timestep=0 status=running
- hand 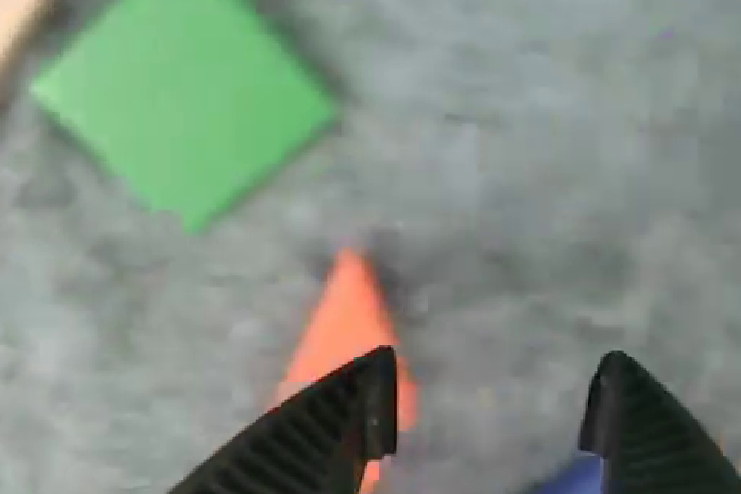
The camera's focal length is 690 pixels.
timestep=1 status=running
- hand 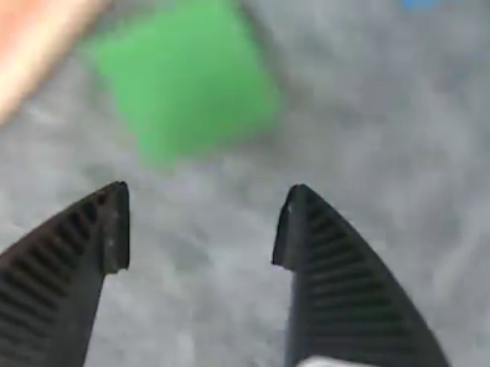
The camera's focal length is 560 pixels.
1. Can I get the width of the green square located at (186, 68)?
1.6 inches
